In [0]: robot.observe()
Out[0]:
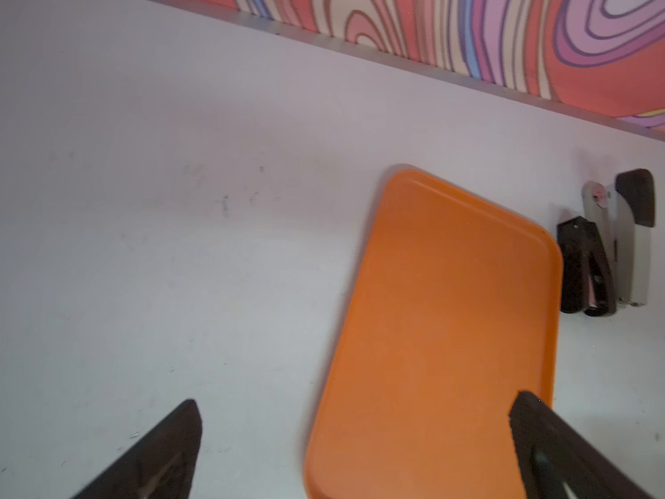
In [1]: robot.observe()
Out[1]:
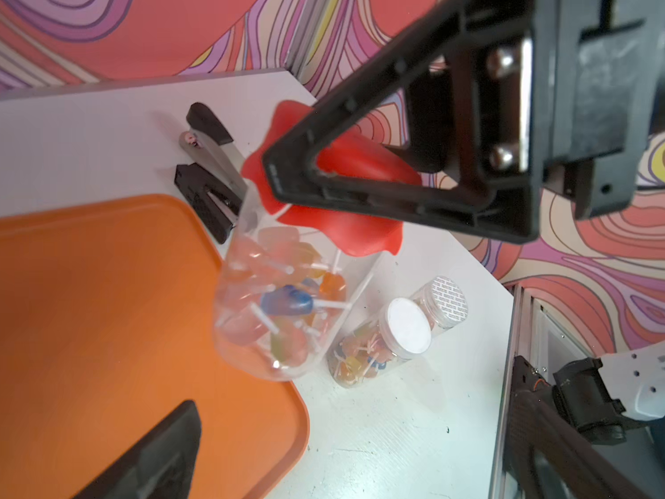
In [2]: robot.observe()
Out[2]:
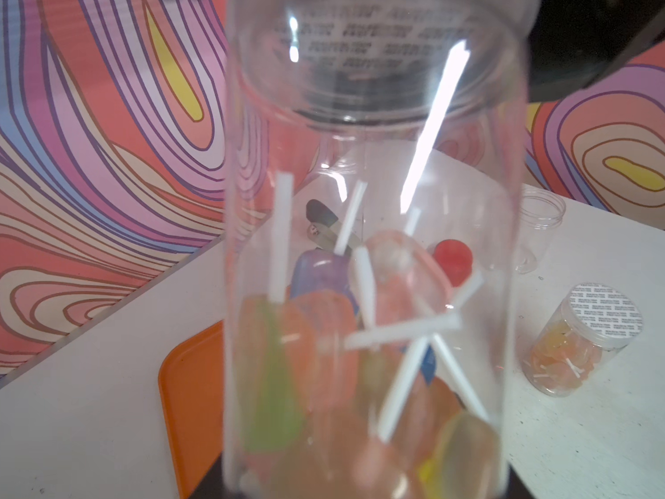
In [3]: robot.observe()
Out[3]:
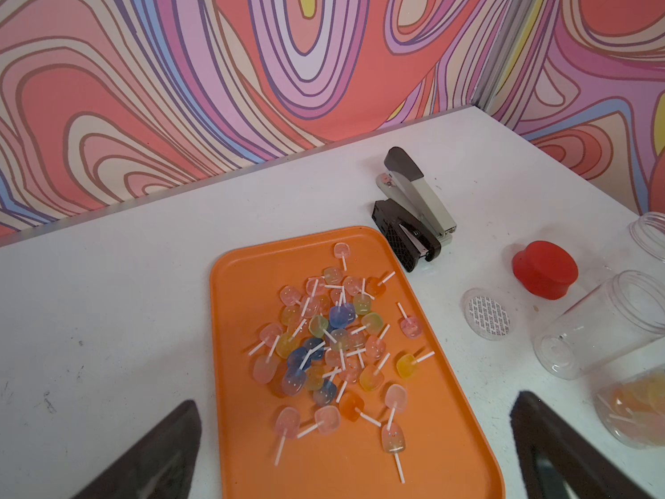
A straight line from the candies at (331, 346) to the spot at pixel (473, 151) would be 46.4cm long.
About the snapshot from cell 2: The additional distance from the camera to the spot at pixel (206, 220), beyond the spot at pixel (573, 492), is 29.5cm.
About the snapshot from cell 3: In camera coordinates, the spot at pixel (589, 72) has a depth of 52.9cm.
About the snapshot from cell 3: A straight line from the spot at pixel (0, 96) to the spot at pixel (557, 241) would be 70.1cm long.
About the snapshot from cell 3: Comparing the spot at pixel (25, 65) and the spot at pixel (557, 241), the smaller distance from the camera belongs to the spot at pixel (25, 65).
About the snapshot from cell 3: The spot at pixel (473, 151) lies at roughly 56.4cm from the camera.
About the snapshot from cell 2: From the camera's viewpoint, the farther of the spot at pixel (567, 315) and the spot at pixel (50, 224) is the spot at pixel (50, 224).
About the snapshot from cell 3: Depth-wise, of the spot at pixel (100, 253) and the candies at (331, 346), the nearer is the candies at (331, 346).
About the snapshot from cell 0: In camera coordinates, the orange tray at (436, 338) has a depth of 29.5cm.
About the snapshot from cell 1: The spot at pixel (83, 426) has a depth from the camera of 23.5cm.
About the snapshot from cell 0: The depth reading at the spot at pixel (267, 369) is 26.5cm.
